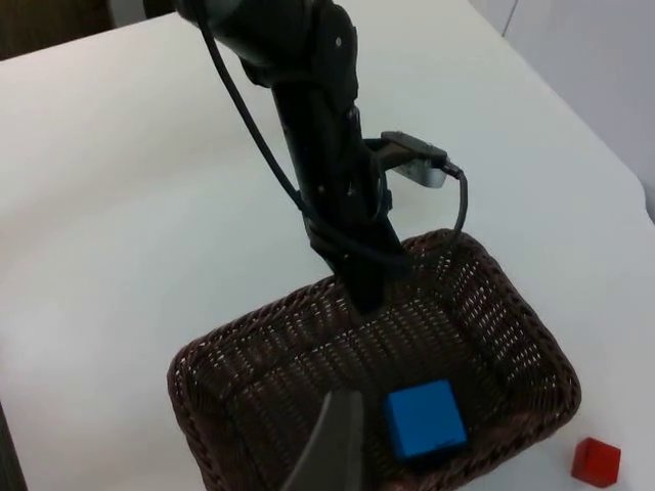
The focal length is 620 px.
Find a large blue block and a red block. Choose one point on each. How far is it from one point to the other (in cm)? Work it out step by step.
Large blue block: at (426, 419), depth ≈ 48.7 cm
Red block: at (595, 460), depth ≈ 52.1 cm
Gap across the image ≈ 15.0 cm
Depth gap = 52.1 - 48.7 = 3.4 cm
Distance = sqrt(gap across the image^2 + depth gap^2) = sqrt(15.0^2 + 3.4^2) = 15.4 cm
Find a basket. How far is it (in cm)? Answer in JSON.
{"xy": [195, 361], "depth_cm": 49.8}
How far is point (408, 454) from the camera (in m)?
0.48
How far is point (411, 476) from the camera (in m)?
0.50
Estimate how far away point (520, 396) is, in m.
0.55
